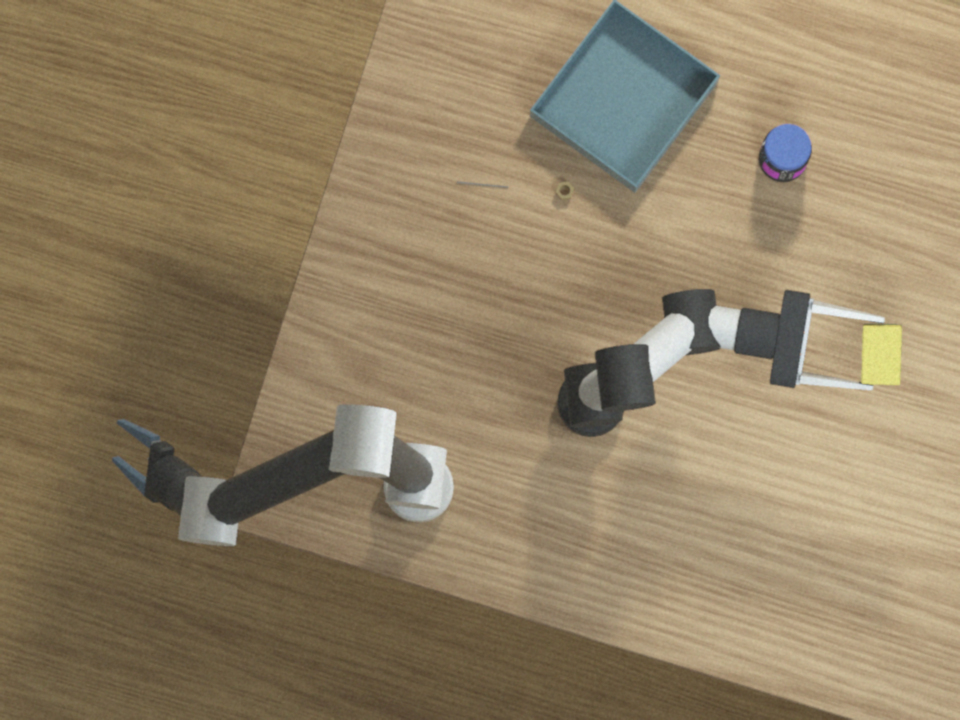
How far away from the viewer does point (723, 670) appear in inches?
188.98

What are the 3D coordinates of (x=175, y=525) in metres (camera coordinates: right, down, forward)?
(-0.560, 0.304, 5.696)

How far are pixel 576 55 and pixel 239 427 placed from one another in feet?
3.848

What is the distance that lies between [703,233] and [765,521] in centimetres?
46.6

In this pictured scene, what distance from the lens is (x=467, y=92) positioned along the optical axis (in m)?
4.932

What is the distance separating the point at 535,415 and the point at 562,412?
0.178 feet

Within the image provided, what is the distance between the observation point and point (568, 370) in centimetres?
474.1

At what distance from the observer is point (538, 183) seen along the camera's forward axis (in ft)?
16.110

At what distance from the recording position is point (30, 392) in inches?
225.68

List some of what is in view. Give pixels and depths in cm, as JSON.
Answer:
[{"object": "jar", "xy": [785, 153], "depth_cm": 481.7}, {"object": "tray", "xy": [624, 95], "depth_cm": 492.7}]

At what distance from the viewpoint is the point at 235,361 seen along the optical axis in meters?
5.739

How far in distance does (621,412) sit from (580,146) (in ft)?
1.437

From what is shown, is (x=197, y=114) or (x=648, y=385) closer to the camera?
(x=648, y=385)

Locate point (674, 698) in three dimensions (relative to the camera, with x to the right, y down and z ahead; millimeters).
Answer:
(355, 617, 5647)

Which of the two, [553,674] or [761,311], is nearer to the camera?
[761,311]

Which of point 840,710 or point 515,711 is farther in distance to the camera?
point 515,711

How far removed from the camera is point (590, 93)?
4928 mm

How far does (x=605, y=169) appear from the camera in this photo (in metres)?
4.897
